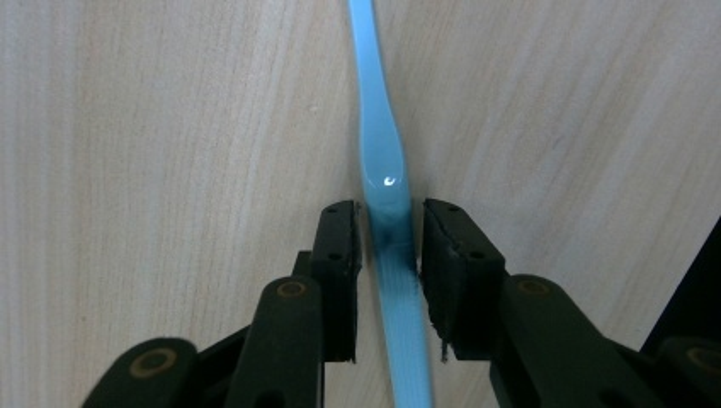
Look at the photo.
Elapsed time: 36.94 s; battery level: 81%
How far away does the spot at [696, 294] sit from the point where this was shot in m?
The depth is 0.122 m.
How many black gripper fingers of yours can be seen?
There are two black gripper fingers in view.
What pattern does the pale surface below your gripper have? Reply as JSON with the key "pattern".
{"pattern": "wood grain"}
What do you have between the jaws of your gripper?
A light blue plastic handle
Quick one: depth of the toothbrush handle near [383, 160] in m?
0.102 m from the camera.
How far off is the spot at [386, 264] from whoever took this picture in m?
That's 0.095 m.
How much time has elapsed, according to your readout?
The elapsed time is 36.94 s.
